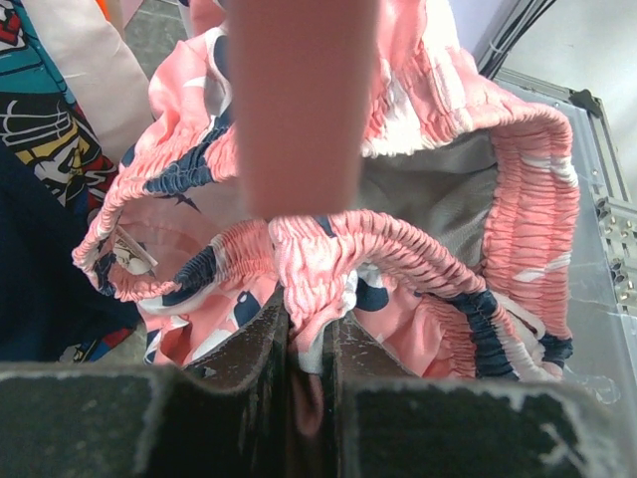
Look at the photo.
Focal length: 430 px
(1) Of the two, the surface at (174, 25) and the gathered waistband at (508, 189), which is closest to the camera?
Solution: The gathered waistband at (508, 189) is in front.
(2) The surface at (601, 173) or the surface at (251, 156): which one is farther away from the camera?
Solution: The surface at (601, 173), by depth.
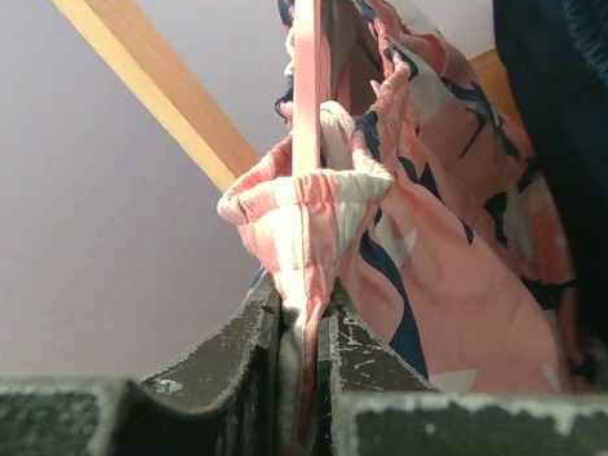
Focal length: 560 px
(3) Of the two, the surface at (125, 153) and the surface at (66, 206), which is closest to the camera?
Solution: The surface at (66, 206) is in front.
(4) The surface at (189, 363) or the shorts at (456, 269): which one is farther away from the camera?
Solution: The shorts at (456, 269), by depth.
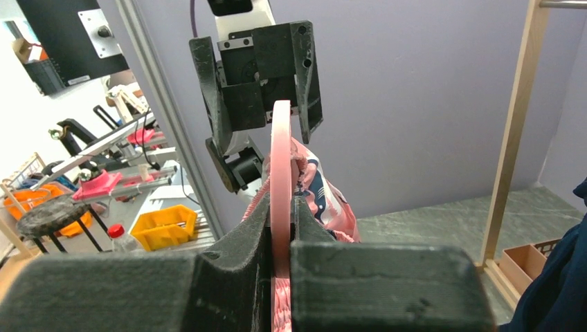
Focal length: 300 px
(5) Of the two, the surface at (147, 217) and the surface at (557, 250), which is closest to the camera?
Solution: The surface at (557, 250) is in front.
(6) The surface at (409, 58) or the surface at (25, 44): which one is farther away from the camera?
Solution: The surface at (25, 44), by depth.
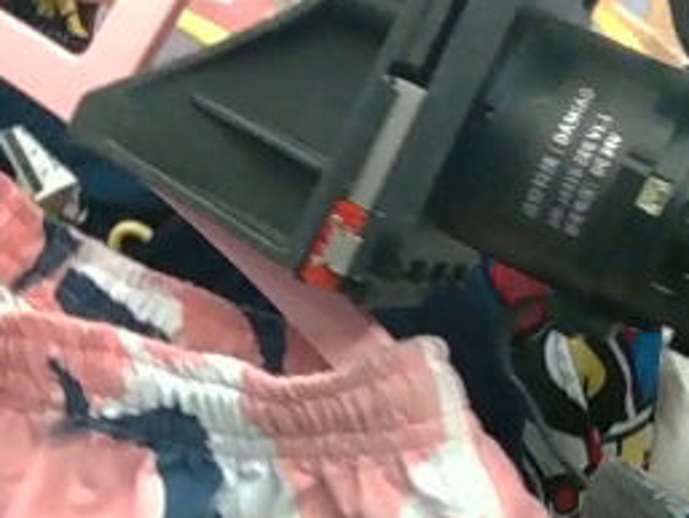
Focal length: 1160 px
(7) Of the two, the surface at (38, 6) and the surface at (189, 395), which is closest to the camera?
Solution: The surface at (189, 395) is in front.
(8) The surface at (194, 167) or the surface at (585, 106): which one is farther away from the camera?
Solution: The surface at (194, 167), by depth.
